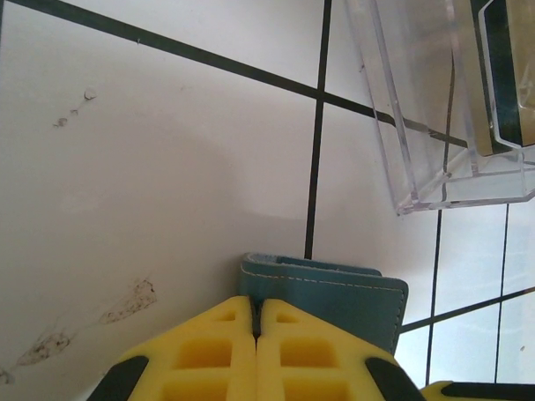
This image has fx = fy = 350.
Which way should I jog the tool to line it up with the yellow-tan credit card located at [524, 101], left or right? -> right
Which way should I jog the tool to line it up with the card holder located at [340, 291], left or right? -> right
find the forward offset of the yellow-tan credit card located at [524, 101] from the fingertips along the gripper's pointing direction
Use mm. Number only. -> 84
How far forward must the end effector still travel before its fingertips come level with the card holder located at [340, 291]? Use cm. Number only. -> 1.3
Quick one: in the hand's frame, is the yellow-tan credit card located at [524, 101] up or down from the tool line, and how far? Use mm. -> 41 up
